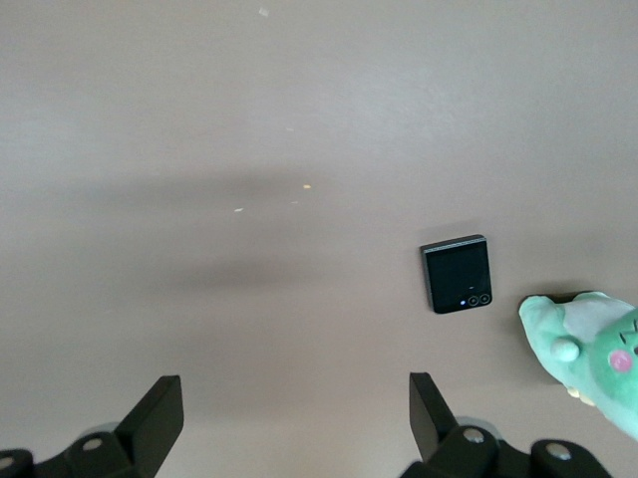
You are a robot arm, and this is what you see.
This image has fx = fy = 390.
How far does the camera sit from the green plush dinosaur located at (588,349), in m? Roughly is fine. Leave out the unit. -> 0.36
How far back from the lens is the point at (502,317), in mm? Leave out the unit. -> 465
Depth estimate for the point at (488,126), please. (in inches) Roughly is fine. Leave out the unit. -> 16
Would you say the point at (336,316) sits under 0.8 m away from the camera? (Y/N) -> Y
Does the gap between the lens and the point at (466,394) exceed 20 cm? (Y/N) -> Y
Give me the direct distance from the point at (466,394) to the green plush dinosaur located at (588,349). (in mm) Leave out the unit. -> 176
